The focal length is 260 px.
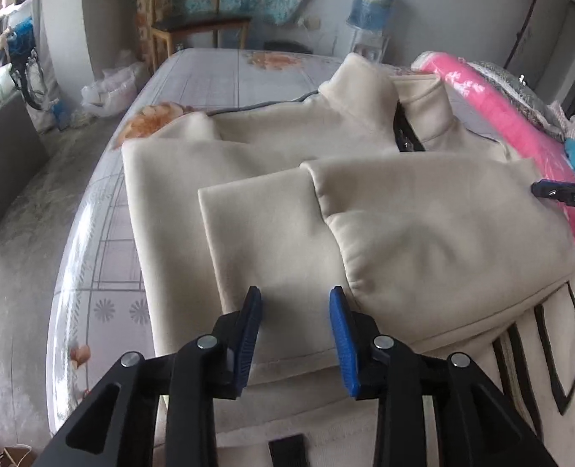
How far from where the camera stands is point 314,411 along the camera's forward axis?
0.322 ft

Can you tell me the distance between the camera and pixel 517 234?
6.70 inches

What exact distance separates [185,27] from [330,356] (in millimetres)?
1174

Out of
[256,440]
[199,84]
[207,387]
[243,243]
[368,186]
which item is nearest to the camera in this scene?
[207,387]

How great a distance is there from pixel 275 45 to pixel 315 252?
1.541 metres

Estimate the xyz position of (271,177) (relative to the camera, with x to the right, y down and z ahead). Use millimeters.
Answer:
(-10, -34, 153)

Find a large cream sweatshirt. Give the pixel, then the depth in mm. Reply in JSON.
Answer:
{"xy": [276, 198], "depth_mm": 146}

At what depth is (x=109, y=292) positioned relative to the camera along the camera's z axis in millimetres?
123

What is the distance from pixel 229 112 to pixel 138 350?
193 millimetres

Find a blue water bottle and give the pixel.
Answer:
[372,1]

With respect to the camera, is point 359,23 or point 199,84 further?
point 359,23

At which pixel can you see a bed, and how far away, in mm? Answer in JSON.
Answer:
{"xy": [209, 73], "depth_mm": 292}

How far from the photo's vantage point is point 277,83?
0.952ft

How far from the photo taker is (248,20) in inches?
32.91

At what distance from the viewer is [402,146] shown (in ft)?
0.744

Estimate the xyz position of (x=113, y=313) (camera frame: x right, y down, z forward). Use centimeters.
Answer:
(-9.8, 4.5, 11.7)

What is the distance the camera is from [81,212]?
15.3cm

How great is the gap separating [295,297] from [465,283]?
11.1cm

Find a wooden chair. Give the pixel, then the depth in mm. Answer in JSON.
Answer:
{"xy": [201, 26], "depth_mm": 767}

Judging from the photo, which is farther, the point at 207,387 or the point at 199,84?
the point at 199,84

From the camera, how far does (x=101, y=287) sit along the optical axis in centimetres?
12.3
